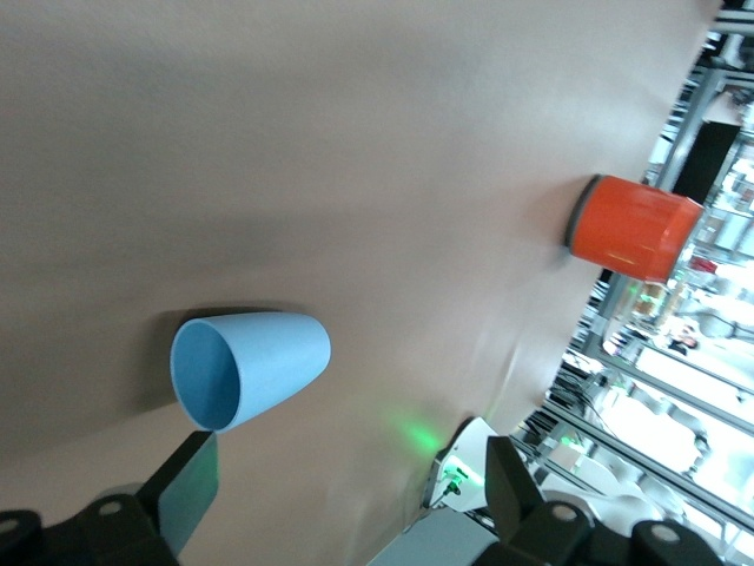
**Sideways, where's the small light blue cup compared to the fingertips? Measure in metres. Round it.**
0.11 m left.

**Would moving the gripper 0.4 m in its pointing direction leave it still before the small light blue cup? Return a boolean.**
False

